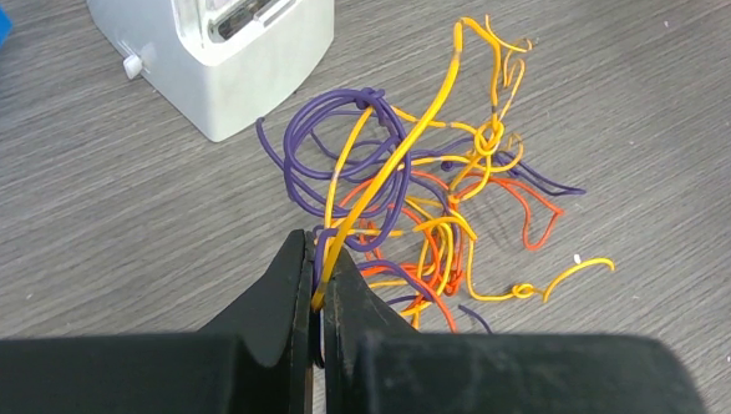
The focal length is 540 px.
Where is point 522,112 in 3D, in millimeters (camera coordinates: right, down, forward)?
(89, -54, 313)

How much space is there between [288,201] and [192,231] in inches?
1.94

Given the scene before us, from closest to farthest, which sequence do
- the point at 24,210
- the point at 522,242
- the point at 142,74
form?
the point at 24,210 < the point at 142,74 < the point at 522,242

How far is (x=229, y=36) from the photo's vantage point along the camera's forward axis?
0.709ft

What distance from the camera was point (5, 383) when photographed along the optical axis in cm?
3.1

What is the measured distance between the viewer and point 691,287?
1.013 ft

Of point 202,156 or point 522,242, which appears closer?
point 202,156

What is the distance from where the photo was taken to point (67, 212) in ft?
0.812

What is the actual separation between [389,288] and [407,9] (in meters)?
0.162

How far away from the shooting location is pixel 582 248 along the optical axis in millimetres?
300

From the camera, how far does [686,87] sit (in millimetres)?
342

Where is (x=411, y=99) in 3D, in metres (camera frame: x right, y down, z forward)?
(0.025, -0.060, 0.300)

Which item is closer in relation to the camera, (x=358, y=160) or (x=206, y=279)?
(x=206, y=279)

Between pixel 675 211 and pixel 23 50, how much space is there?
36.7 centimetres

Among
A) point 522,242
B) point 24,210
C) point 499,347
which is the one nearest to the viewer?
point 499,347

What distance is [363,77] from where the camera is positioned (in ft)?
0.975

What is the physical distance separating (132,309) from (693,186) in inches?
12.42

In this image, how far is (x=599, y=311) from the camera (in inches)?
11.55

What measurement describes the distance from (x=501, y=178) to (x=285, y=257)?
0.200m

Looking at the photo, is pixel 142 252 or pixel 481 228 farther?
pixel 481 228

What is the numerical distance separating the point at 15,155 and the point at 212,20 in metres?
0.125

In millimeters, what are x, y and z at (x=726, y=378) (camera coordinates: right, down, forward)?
(191, 91, 299)

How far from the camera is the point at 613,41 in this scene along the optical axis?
33.9cm
